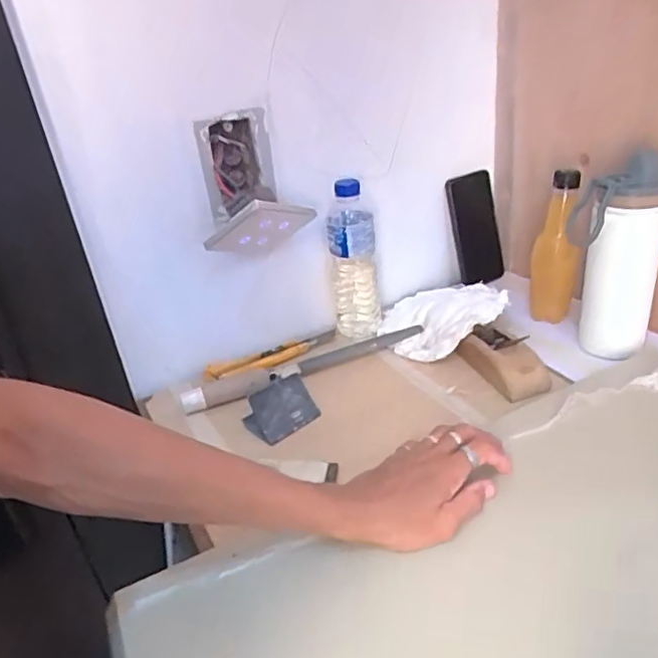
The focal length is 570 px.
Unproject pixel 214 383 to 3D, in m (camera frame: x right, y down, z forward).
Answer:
(-0.141, 0.067, 0.708)

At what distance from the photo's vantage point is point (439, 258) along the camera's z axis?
2.997ft

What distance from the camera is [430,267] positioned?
91.9cm

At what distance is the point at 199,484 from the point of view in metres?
0.396

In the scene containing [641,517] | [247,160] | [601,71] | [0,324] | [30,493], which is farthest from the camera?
[601,71]

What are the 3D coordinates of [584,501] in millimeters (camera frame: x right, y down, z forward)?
(212, 144, 478)

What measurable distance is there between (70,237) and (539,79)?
72.2 centimetres

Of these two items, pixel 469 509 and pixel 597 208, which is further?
pixel 597 208

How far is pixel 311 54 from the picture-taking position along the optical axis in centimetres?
64.3

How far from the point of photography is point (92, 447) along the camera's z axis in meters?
0.365

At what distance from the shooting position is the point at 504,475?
514 mm

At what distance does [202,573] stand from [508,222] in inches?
28.70

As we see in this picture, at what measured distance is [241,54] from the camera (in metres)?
0.695

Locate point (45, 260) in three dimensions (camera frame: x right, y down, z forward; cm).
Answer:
(-28.8, -7.0, 58.4)

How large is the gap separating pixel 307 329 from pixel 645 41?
586mm

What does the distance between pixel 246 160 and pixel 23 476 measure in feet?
1.630

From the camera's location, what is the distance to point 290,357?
2.518ft

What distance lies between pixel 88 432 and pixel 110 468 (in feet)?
0.088

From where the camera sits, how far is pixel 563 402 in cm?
58.9

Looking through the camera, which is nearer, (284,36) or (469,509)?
(469,509)

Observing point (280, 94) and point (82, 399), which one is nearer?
point (82, 399)

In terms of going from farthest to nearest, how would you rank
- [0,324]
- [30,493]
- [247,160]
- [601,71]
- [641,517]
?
[601,71] > [247,160] > [0,324] > [641,517] > [30,493]

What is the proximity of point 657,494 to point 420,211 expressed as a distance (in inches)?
20.89
